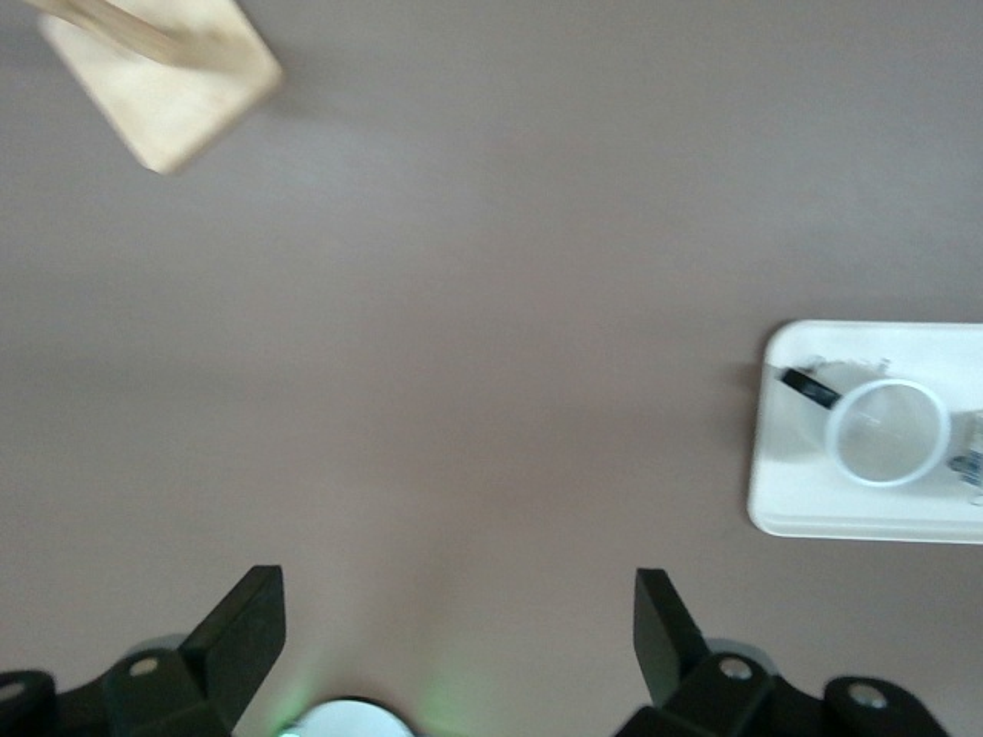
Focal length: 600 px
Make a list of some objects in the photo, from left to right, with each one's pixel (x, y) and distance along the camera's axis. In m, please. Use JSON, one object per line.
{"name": "wooden stand", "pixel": [169, 77], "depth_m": 0.545}
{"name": "white plastic tray", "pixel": [794, 489], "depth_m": 0.594}
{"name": "white cup", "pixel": [877, 429], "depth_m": 0.576}

